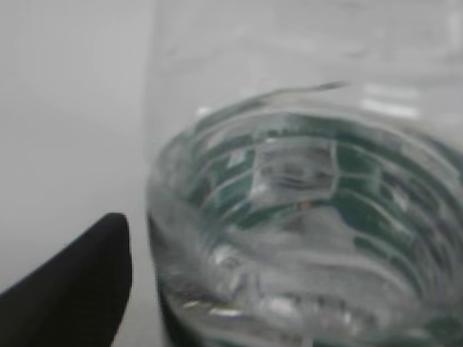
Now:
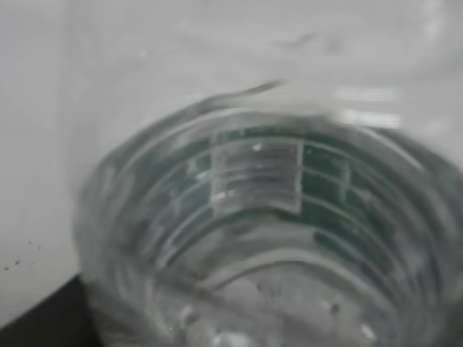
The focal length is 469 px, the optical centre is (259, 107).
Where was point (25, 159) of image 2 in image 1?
[89, 173]
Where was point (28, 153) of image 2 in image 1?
[92, 167]
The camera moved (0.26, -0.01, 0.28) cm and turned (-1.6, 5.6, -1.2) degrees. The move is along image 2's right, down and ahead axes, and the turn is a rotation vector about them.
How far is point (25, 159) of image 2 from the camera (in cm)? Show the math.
Match in image 1: (89, 173)
Lens distortion: small
Corrected for the turn = (89, 173) rotated by (1.6, -5.6, 1.2) degrees = (34, 158)
Shift in x = 34 - 25 = 9 px, too small to triangulate
Estimated depth: about 20.4 cm
